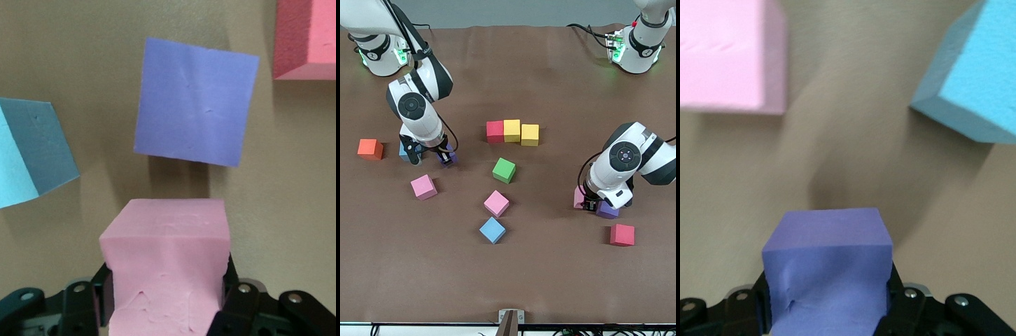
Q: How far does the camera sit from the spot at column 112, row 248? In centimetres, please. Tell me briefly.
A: Its depth is about 12.7 cm.
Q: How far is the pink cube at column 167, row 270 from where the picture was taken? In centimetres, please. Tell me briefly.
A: 12.7 cm, roughly.
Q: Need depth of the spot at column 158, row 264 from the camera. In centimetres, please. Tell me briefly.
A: The spot at column 158, row 264 sits about 12.7 cm away.
